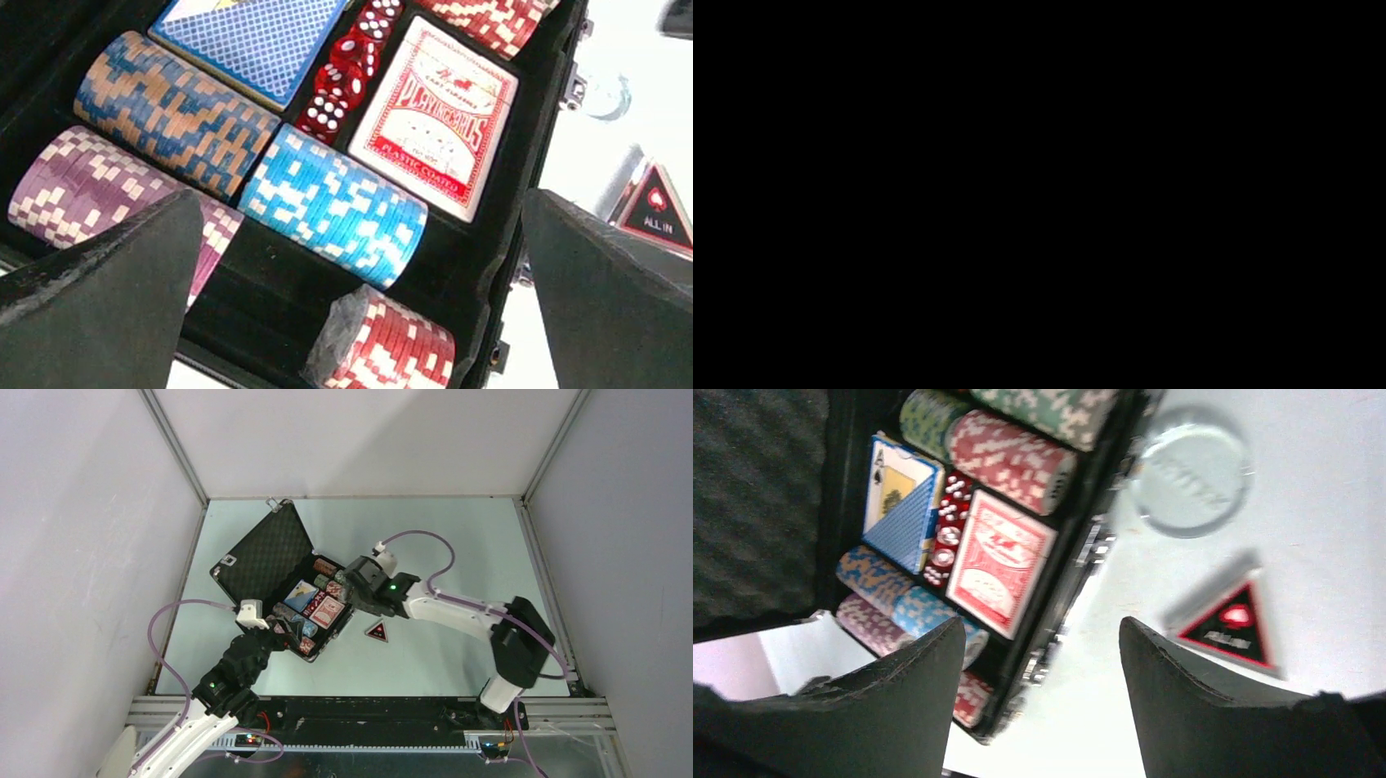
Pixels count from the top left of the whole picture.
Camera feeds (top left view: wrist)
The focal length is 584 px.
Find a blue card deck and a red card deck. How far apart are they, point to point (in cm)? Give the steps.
Blue card deck: at (263, 4), depth ≈ 26.4 cm
Red card deck: at (436, 134), depth ≈ 27.3 cm
Difference across the image ≈ 9.9 cm
Depth difference = 27.3 − 26.4 = 0.9 cm
Total distance = √(difference across the image² + depth difference²) = √(9.9² + 0.9²) = 9.9 cm
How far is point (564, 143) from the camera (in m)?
0.34
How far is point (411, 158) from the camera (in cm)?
26.3
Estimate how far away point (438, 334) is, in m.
0.21
